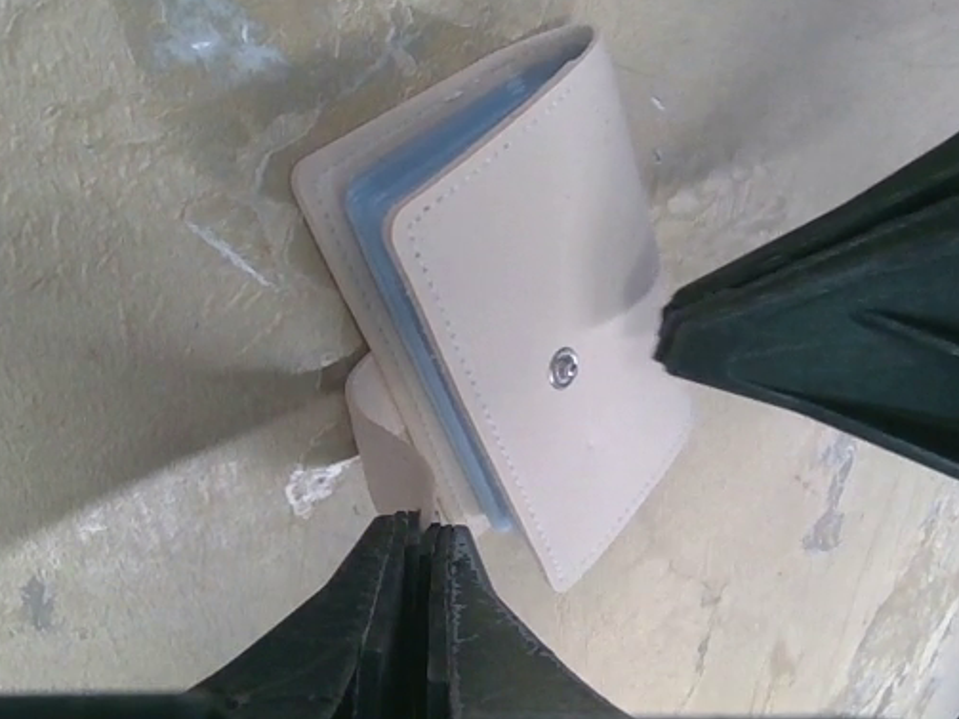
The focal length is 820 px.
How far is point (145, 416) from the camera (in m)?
0.15
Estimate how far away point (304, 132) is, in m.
0.16
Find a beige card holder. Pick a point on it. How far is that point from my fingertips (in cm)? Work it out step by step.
Where the fingertips would meet: at (424, 537), depth ≈ 14.8 cm
Beige card holder: at (519, 412), depth ≈ 16.8 cm
Forward = object depth − fingertip depth = 16.8 − 14.8 = 2.0 cm
Right of the fingertips ≈ 1.8 cm
Down from the fingertips ≈ -2.2 cm
Straight-line distance = √(forward² + right² + down²) = √(2.0² + 1.8² + (-2.2)²) = 3.5 cm
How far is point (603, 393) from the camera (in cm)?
18.5
